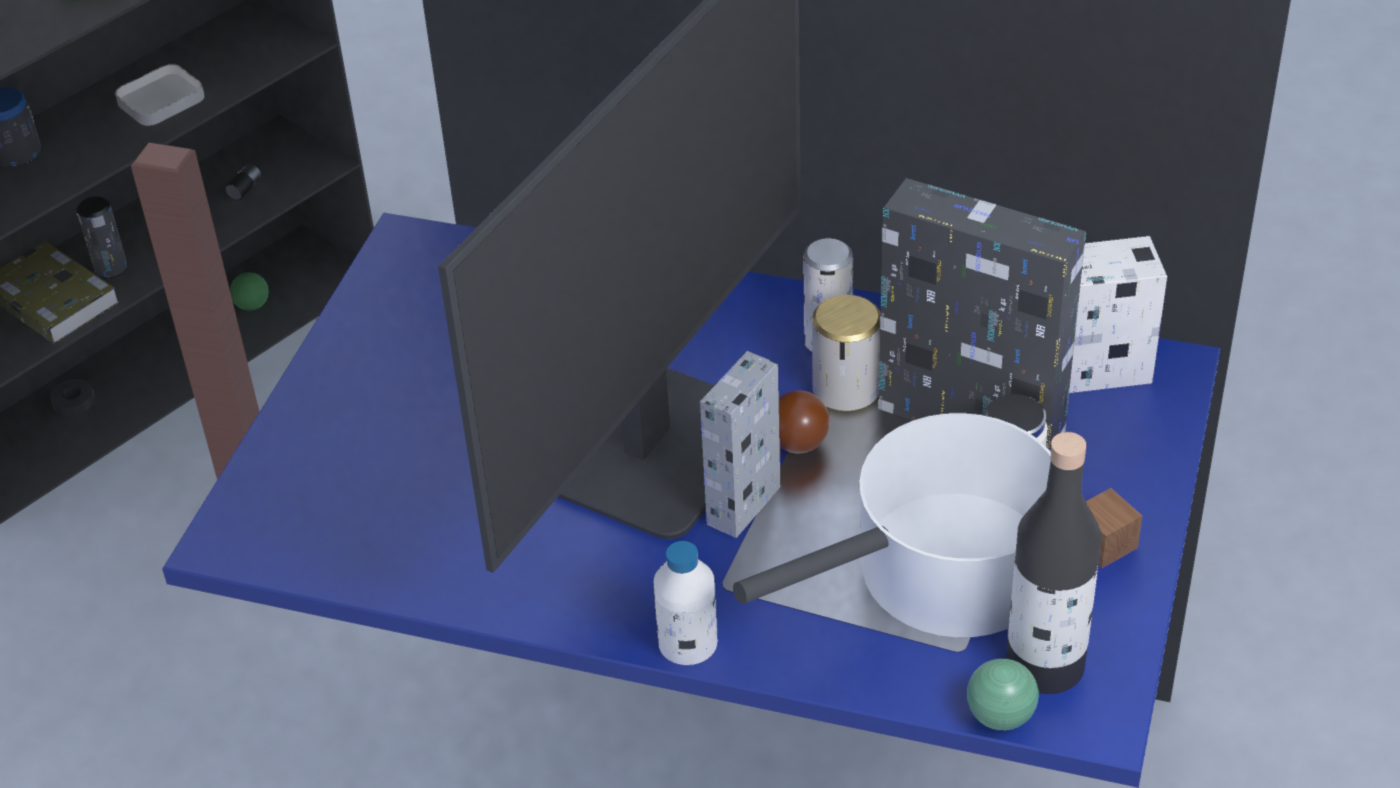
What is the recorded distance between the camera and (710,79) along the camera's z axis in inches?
85.26

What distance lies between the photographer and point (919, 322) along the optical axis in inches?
90.11

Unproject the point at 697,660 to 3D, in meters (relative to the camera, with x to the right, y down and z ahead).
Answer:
(-0.002, 0.260, 2.158)

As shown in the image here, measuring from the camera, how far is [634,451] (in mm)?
2350

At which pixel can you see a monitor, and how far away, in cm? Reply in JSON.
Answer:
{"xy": [623, 279], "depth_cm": 214.2}

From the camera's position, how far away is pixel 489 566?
6.892ft

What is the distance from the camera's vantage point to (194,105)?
11.532 feet

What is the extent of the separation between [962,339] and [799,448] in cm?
20.8

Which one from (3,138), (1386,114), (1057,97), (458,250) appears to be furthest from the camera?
(1386,114)

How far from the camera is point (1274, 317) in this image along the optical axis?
380.0 cm

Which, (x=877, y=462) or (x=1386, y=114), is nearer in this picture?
(x=877, y=462)

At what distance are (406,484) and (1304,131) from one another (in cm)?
240.2

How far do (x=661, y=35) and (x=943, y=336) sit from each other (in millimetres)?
602

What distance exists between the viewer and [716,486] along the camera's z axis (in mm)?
2240

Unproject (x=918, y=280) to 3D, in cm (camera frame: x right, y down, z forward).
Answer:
(22.3, -11.6, 225.1)

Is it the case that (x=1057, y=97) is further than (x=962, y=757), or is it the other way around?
(x=962, y=757)

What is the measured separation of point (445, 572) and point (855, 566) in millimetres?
418

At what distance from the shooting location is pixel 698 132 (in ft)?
7.156
